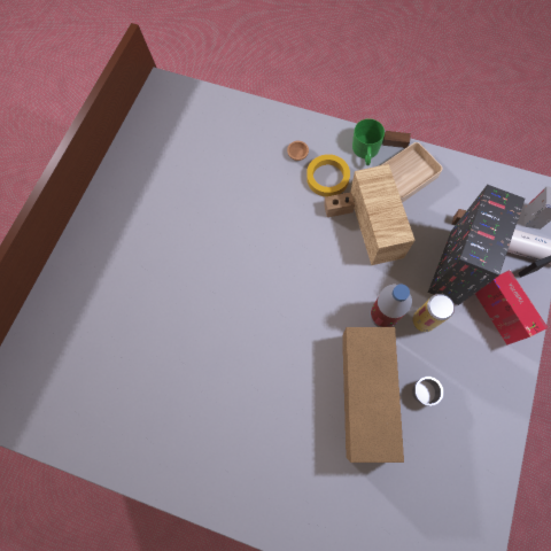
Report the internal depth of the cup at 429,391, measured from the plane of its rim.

3.7 cm

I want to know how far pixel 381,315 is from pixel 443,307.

12.1 cm

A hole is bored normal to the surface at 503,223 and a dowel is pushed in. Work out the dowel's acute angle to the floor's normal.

0°

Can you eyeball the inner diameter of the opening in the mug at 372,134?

7.1 cm

